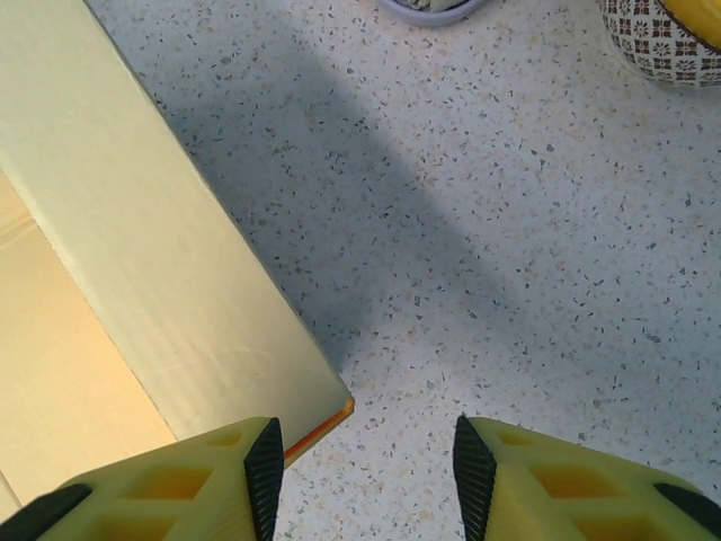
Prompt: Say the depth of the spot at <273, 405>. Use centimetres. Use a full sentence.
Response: The estimated depth of the spot at <273, 405> from the camera is 11.1 centimetres.

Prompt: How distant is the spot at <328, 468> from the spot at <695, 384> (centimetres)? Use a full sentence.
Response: The real-world distance between the spot at <695, 384> and the spot at <328, 468> is approximately 18.5 centimetres.

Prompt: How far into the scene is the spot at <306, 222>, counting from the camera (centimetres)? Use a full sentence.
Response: Measured from the camera, the spot at <306, 222> is 21.4 centimetres away.

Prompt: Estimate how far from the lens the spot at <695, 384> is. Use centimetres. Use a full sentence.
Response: Along the camera's viewing axis, the spot at <695, 384> is 21.7 centimetres out.

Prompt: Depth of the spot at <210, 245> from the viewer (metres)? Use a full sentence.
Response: From where the picture was taken, the spot at <210, 245> is about 0.112 metres away.

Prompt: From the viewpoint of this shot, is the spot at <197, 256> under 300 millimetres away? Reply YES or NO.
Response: YES

